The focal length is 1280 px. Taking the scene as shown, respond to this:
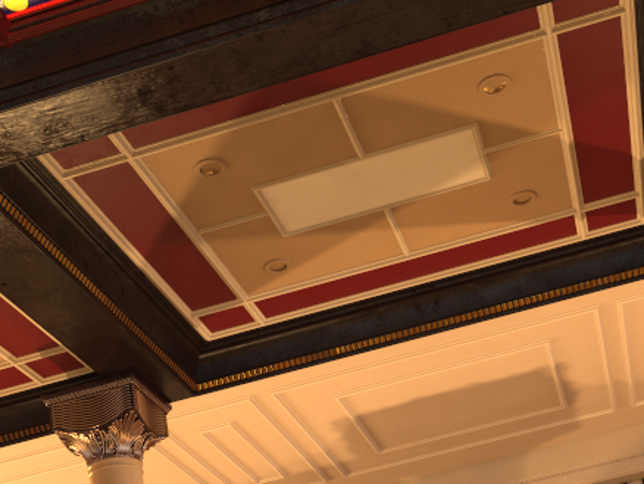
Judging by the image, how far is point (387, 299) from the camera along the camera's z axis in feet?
29.2

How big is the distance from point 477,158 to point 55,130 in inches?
97.6

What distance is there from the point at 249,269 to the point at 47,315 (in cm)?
130

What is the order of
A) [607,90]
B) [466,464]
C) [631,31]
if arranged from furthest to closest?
[466,464]
[607,90]
[631,31]

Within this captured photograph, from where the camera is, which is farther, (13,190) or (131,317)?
(131,317)

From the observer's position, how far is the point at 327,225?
8.07m

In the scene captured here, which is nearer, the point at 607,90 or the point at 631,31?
the point at 631,31

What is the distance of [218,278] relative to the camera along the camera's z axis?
332 inches

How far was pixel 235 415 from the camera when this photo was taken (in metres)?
10.6

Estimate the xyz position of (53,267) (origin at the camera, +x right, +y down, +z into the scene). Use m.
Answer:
(-1.49, 0.16, 7.42)

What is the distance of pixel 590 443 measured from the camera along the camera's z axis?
12.4 metres

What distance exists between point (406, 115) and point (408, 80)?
29 centimetres

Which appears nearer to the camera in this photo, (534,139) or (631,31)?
(631,31)

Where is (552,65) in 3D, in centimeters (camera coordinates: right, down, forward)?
(118, -89, 700)

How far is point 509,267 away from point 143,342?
2.47 meters

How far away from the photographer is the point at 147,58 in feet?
20.0

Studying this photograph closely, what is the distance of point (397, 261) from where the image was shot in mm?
8517

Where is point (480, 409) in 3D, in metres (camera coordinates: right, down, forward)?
(1.40, 1.44, 11.34)

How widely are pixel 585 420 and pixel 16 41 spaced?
24.1ft

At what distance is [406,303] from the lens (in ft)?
29.3

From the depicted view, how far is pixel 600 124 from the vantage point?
24.8 feet

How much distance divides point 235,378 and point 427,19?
3.71m

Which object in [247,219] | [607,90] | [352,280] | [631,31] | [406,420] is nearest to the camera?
[631,31]
